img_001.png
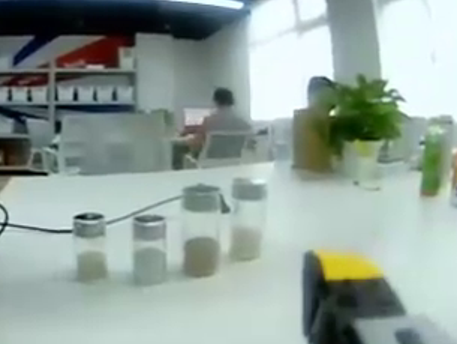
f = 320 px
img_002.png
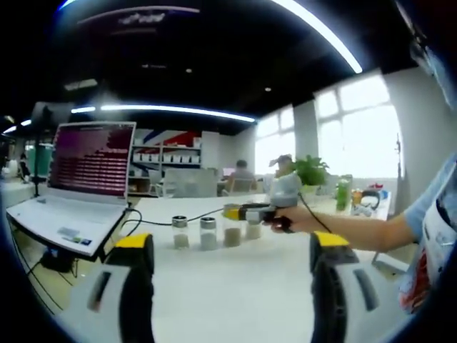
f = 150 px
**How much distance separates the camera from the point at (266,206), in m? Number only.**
0.38

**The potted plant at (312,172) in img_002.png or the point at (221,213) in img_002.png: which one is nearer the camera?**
point at (221,213) in img_002.png

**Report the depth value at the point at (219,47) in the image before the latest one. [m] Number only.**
5.35

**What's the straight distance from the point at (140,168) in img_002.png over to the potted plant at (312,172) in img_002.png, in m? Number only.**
5.18

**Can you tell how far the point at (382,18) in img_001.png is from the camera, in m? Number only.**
2.46

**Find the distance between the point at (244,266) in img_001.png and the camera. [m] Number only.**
0.47

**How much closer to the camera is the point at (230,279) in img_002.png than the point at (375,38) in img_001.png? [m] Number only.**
2.32

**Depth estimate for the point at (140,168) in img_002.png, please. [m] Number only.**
4.50

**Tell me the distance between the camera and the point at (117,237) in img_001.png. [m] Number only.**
0.55

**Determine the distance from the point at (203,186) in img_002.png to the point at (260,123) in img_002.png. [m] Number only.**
3.53

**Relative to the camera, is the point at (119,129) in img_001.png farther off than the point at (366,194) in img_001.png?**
yes

